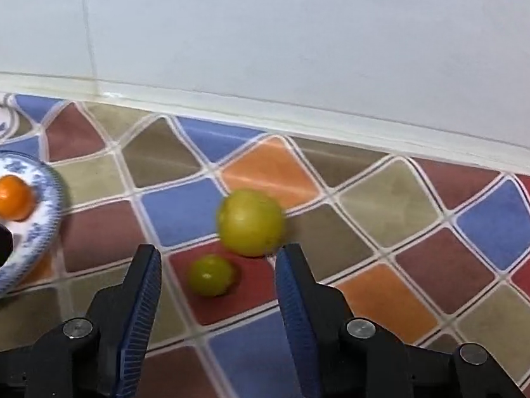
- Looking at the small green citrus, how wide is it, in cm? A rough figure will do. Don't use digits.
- three centimetres
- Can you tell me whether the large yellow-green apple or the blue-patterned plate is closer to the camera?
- the large yellow-green apple
